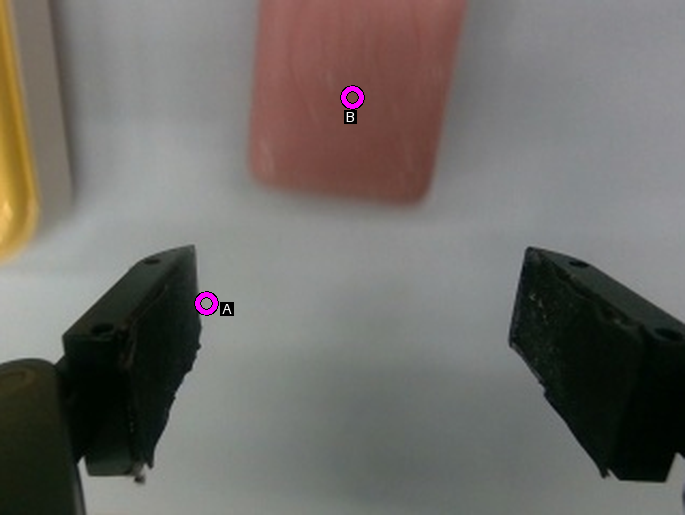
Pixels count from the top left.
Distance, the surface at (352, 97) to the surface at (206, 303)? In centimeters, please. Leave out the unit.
9.3
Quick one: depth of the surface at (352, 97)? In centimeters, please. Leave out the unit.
12.0
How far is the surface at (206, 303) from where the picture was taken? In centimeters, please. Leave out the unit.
16.9
